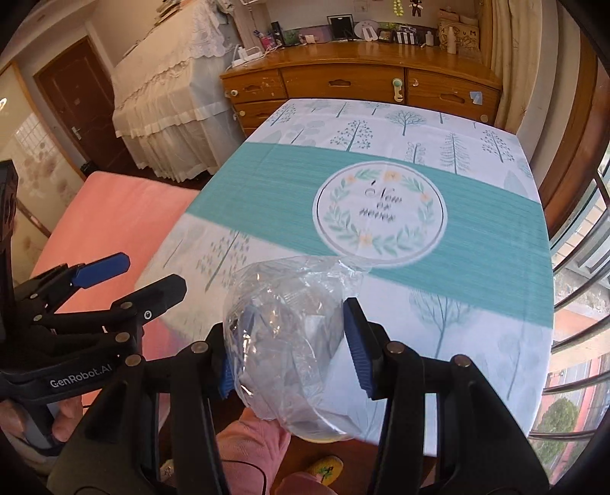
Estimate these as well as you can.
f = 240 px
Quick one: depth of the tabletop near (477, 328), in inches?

7.7 in

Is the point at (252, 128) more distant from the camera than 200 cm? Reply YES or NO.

NO

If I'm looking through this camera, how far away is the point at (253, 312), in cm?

10.5 cm

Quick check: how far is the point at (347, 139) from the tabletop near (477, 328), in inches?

15.8 in

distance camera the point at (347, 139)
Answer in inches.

17.2 in

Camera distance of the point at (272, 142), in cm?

49.2 cm

